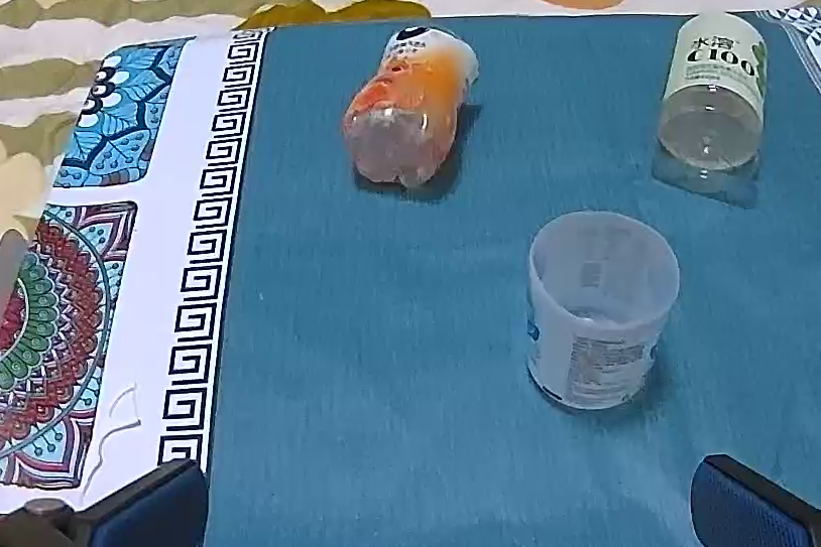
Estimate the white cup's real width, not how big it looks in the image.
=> 58 mm
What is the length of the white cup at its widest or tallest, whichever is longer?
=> 89 mm
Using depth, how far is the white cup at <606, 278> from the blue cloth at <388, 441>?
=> 124 mm
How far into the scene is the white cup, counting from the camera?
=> 321 mm
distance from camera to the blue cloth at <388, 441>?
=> 344 mm
